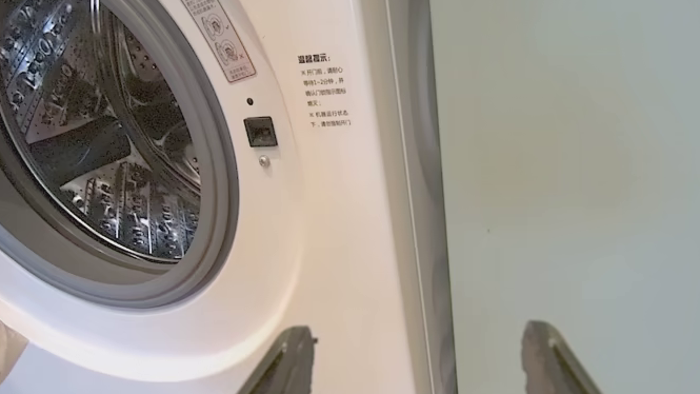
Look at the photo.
Q: For this image, determine the depth of the surface at (604, 209). I need it in mm. Roughly is fine.
A: 328 mm
Q: the surface at (38, 323) vs the surface at (560, 37), which is further away
A: the surface at (38, 323)
Q: Could you work out the distance between the surface at (38, 323) and the surface at (650, 175)? I need it in mm. Roughly is fine.
A: 624 mm
Q: Tell me which of the surface at (650, 175) and the surface at (267, 311) sits nearer to the lens.
A: the surface at (650, 175)
Q: For this image, is the camera closer to the surface at (434, 107) or not, when compared with the surface at (173, 378)?
A: yes
Q: I want to know how far the surface at (267, 311) is from the surface at (560, 37). I need it in mm. Roughly is fine.
A: 330 mm
Q: Measure how far the surface at (173, 378) and the surface at (434, 107) are from each other. I need it in mm. Roughly is fine.
A: 396 mm
